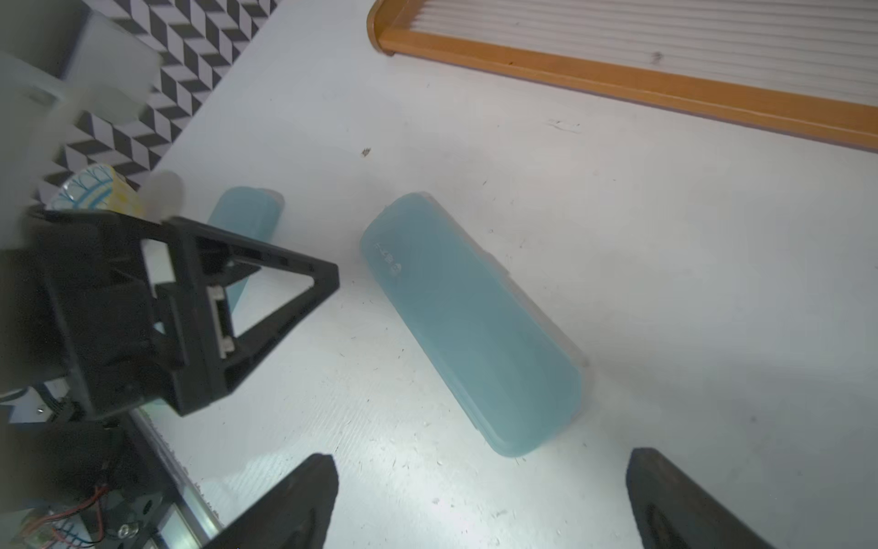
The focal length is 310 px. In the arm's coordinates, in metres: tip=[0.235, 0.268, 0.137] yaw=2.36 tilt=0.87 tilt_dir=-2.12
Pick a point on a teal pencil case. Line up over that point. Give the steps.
Teal pencil case: at (469, 323)
Spot straight below the gripper: (509, 435)
Error right in the picture ~ -0.026 m
Error up in the picture ~ 0.072 m
Picture right, in the arm's axes = (cos(yaw), sin(yaw)) = (cos(2.36), sin(2.36)) = (-0.710, 0.704)
Picture up, in the arm's axes = (-sin(yaw), cos(yaw)) = (-0.704, -0.710)
Move = error right * picture right + error up * picture up = -0.026 * (-0.710, 0.704) + 0.072 * (-0.704, -0.710) = (-0.032, -0.069) m
Goal = tip + move = (0.235, 0.268) + (-0.032, -0.069) = (0.203, 0.199) m
Length of the move = sqrt((-0.032)**2 + (-0.069)**2) = 0.076 m
Lined up to begin with (within 0.02 m)? 0.076 >= 0.02, so no
